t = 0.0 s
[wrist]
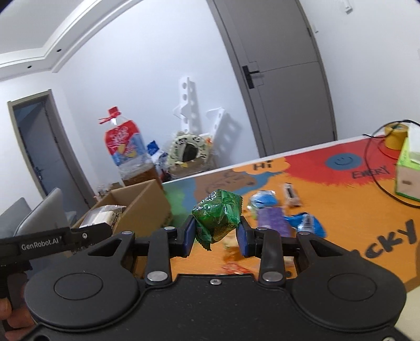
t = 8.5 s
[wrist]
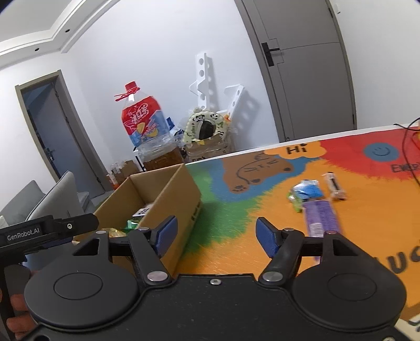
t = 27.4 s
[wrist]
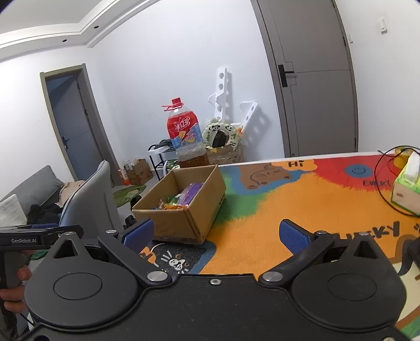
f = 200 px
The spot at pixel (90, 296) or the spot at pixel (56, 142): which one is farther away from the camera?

the spot at pixel (56, 142)

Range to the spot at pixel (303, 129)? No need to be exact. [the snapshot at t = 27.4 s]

approx. 190 centimetres

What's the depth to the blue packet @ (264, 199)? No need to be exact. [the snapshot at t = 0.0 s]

approx. 34 centimetres

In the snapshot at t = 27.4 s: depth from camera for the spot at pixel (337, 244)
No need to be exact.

approx. 8 centimetres

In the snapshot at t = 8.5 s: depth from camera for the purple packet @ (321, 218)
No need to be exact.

approx. 23 centimetres

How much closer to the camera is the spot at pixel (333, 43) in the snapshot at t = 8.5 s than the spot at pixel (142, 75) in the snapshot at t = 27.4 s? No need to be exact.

87 centimetres

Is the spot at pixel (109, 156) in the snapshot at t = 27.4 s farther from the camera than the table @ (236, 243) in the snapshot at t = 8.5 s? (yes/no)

yes

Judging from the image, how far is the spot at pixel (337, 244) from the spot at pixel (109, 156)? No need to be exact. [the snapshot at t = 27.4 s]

approx. 316 centimetres

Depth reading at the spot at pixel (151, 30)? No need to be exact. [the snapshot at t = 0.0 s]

approx. 160 centimetres

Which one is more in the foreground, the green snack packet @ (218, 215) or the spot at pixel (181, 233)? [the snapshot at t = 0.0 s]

the spot at pixel (181, 233)

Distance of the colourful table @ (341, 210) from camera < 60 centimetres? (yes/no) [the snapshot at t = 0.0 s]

yes

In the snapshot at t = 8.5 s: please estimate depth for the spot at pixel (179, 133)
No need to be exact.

approx. 183 centimetres

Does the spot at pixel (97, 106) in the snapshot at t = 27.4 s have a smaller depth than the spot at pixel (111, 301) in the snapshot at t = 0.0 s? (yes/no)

no

